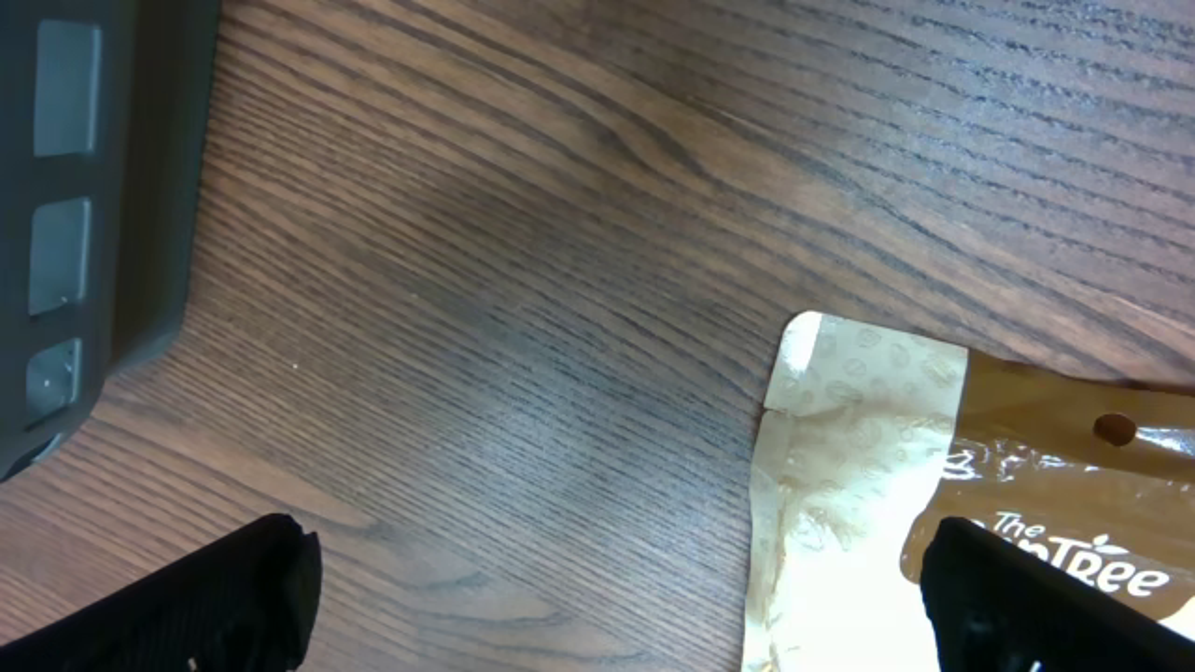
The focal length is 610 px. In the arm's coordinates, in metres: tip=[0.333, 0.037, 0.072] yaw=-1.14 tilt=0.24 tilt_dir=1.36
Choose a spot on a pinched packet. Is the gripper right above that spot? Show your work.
Pinched packet: pixel (919, 432)
Spot straight below the gripper: (650, 371)
Error right in the picture ≈ 0.071 m
Error up in the picture ≈ -0.010 m
Picture right, in the arm's axes = (cos(yaw), sin(yaw)) = (cos(-1.14), sin(-1.14)) = (0.418, -0.909)
Picture up, in the arm's axes = (-sin(yaw), cos(yaw)) = (0.909, 0.418)
Move = error right × picture right + error up × picture up = 0.071 × (0.418, -0.909) + (-0.010) × (0.909, 0.418) = (0.021, -0.069) m
Target = tip + move = (0.333, 0.037) + (0.021, -0.069) = (0.354, -0.032) m
Distance to move = √(0.021² + (-0.069)²) = 0.072 m
Lined up (within 0.02 m)? 0.072 ≥ 0.02, so no
